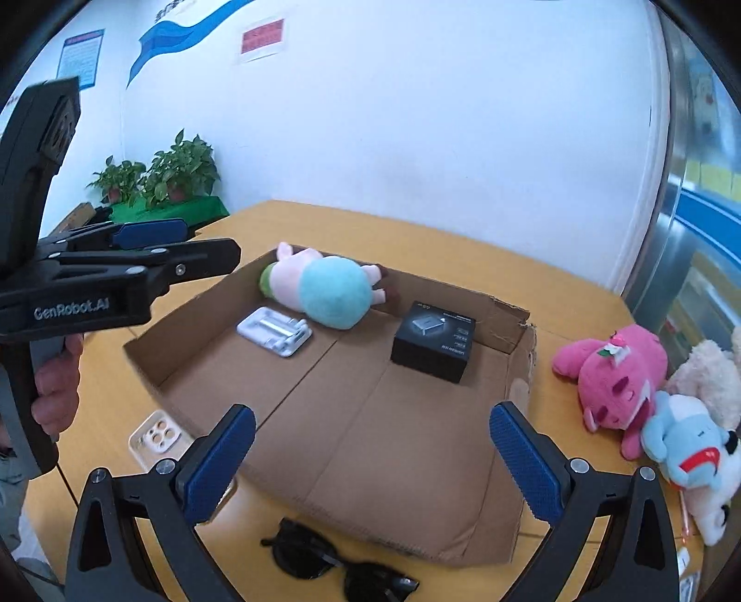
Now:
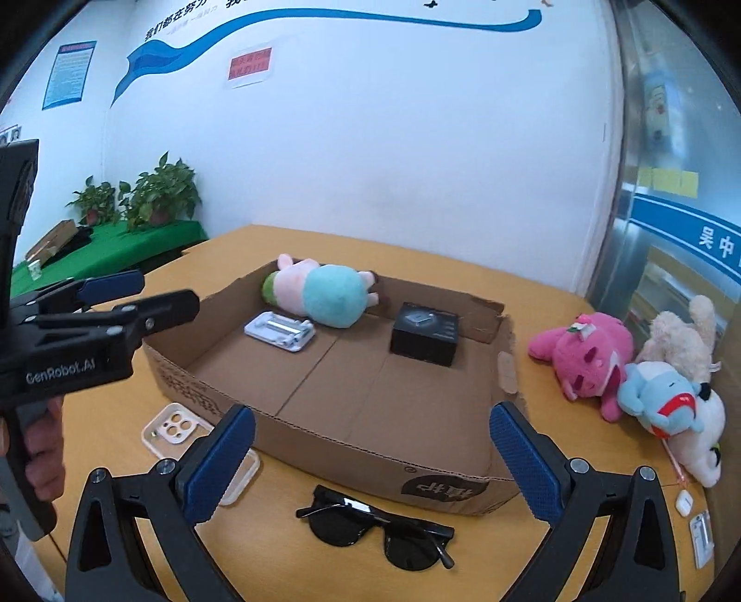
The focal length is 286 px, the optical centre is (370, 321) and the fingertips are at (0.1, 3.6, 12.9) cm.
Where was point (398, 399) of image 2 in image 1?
[391, 422]
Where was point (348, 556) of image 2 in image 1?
[306, 590]
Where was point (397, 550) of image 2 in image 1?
[358, 591]
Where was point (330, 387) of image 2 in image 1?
[318, 402]
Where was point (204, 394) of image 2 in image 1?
[179, 410]
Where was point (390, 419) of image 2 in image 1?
[378, 445]
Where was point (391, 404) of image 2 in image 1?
[382, 427]
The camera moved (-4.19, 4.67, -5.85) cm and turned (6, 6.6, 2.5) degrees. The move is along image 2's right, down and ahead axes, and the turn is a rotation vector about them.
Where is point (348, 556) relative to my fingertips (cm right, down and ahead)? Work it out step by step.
Same point in image 1: (306, 590)
Lens distortion: too large to triangulate
Estimated depth ≈ 18.7 cm
Right of the camera ≈ -2.0 cm
Down from the camera ≈ 20.6 cm
Offset = (right, down, depth) - fingertips = (-2.0, 20.6, 18.7) - (0.1, 3.6, 12.9) = (-2.1, 17.0, 5.8) cm
Would closing now pinch that exact spot? no
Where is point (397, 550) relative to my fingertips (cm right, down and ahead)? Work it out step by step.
Same point in image 1: (358, 591)
Lens distortion: too large to triangulate
Estimated depth ≈ 19.1 cm
Right of the camera ≈ 2.3 cm
Down from the camera ≈ 20.2 cm
Offset = (right, down, depth) - fingertips = (2.3, 20.2, 19.1) - (0.1, 3.6, 12.9) = (2.2, 16.6, 6.2) cm
Would closing now pinch that exact spot? no
